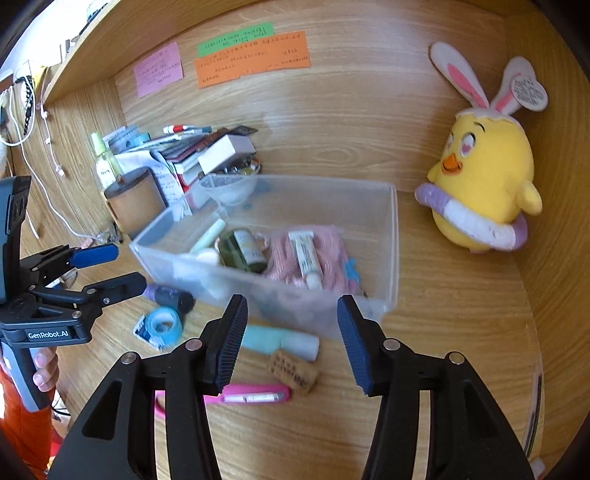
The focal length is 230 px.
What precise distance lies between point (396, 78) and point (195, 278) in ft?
1.17

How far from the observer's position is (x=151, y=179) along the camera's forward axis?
0.30 metres

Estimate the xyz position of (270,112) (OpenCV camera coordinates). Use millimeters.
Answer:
(-34, -217, 328)

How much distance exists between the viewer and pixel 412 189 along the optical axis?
1.107 ft

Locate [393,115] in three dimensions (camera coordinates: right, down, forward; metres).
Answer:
(0.151, -0.191, 0.271)

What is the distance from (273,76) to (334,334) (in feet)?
1.17

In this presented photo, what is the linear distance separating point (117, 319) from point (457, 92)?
562 mm

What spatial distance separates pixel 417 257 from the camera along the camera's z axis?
0.24 meters

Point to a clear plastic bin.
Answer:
(390, 236)

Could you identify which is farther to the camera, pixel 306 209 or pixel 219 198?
pixel 219 198

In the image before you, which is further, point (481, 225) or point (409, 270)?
point (409, 270)

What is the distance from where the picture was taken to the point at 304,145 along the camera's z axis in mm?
350

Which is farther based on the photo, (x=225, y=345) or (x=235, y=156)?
(x=235, y=156)

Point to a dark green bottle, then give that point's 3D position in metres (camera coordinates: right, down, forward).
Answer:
[240, 249], at (-0.048, 0.004, 0.215)

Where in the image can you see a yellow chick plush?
(483,181)

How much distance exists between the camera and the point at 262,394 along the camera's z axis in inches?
5.89

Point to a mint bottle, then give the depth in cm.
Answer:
(280,340), 17.8 cm

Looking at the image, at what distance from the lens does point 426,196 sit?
219 millimetres

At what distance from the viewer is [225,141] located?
31.2 centimetres

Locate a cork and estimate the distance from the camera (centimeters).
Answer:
(294, 371), 15.5 centimeters

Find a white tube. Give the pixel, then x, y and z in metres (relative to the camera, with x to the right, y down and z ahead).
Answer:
[305,259], at (0.012, 0.011, 0.185)

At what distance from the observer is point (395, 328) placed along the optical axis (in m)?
0.18

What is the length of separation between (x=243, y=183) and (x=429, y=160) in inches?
11.32
